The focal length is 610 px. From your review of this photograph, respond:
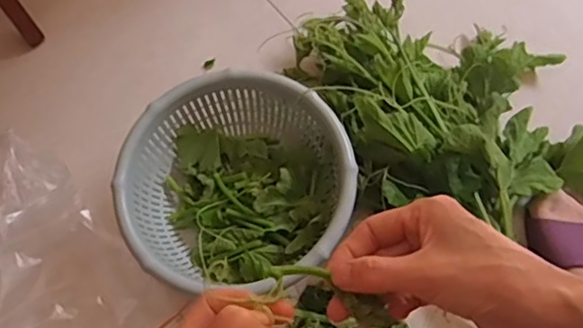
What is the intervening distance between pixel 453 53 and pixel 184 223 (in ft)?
1.509

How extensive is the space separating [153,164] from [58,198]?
4.87 inches

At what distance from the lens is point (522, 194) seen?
2.491 ft

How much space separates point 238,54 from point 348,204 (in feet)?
1.077

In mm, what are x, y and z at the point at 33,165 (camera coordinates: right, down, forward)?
(-327, 2, 768)

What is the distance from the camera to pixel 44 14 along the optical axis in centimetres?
99.9

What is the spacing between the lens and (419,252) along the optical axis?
32.0cm

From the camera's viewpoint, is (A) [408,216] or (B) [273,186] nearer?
(A) [408,216]

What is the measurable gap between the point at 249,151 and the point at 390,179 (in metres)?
0.199

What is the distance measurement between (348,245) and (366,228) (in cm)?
1.5

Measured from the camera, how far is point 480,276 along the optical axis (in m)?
0.297

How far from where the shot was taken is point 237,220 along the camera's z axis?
76.5 cm

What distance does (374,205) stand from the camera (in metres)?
0.772

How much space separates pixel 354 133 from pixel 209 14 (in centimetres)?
33.4

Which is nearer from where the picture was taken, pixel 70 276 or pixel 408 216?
pixel 408 216

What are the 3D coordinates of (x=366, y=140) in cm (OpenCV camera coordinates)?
(9.4, -3.0, 76.2)

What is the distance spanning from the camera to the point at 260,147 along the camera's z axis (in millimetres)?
817

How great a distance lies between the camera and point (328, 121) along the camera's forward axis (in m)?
0.740

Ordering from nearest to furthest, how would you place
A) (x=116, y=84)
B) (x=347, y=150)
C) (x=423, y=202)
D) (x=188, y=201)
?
(x=423, y=202), (x=347, y=150), (x=188, y=201), (x=116, y=84)

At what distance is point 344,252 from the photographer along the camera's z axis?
13.98 inches

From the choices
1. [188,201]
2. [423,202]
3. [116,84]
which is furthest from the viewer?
[116,84]

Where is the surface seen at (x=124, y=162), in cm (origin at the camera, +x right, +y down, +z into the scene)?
(-20.3, -0.2, 73.6)

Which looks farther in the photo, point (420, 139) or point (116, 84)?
point (116, 84)
